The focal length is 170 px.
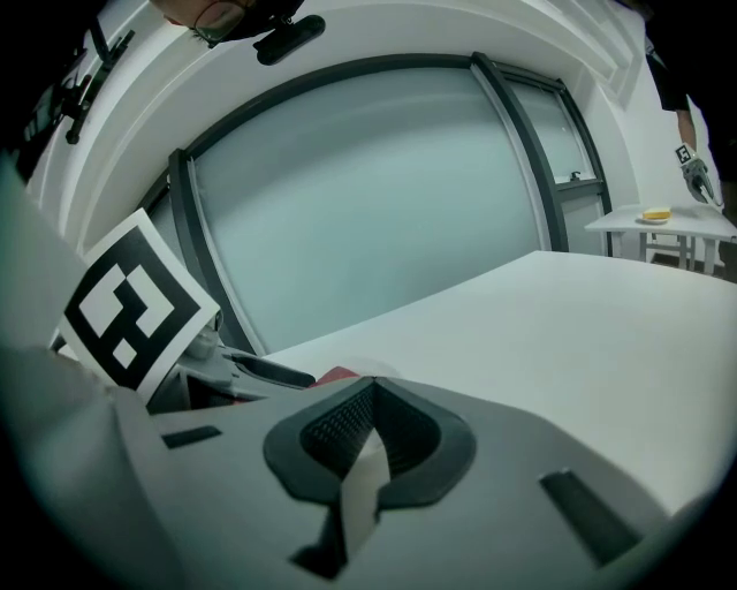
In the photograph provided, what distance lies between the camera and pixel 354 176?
1.965ft

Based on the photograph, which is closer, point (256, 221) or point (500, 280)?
point (500, 280)

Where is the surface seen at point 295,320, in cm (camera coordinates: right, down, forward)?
(-33.2, 11.9, 72.8)

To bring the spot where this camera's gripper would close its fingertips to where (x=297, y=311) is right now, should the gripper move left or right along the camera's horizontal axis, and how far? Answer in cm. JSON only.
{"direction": "left", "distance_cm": 30.9}

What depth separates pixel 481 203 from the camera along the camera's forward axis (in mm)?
637

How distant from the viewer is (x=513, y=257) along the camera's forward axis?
2.295ft

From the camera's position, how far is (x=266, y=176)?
0.575 metres

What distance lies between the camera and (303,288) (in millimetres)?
695

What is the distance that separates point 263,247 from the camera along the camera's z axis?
25.41 inches

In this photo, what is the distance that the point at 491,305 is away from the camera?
0.846 feet

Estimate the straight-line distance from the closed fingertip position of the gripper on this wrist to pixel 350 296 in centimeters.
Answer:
61.2

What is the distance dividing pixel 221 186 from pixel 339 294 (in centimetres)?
74.0

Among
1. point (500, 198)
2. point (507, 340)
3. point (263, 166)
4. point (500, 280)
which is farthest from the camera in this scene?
point (500, 198)

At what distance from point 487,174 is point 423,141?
32.5cm

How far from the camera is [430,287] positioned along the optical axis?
71.9cm

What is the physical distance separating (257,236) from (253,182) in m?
0.236

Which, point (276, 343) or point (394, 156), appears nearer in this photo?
point (394, 156)

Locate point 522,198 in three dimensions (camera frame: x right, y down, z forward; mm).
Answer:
(744, -468, 630)

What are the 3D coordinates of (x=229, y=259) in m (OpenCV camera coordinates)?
(-0.630, -0.153, 0.647)

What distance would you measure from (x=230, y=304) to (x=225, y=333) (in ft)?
0.434

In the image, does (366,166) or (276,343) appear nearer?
(366,166)

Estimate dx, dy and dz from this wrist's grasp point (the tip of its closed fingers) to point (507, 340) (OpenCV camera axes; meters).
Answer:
(0.185, 0.008, 0.083)

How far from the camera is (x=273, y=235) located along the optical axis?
637mm

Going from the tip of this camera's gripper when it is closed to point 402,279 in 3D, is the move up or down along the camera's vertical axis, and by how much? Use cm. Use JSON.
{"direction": "up", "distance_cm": 11.3}

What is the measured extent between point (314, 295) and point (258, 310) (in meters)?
0.285

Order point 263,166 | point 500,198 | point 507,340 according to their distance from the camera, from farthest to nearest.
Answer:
point 500,198, point 263,166, point 507,340

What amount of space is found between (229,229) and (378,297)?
721 mm
